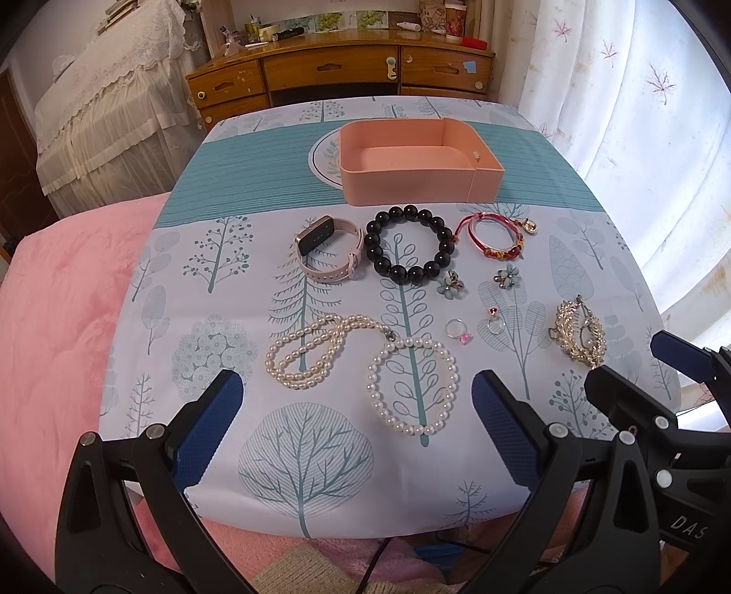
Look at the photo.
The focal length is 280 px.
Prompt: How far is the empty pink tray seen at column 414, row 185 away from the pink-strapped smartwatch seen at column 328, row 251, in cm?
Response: 11.4 centimeters

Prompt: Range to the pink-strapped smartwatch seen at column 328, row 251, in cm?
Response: 27.1 centimeters

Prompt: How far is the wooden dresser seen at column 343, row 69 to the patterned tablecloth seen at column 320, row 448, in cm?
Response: 107.5 centimeters

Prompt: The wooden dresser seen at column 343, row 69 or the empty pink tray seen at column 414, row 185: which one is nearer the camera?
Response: the empty pink tray

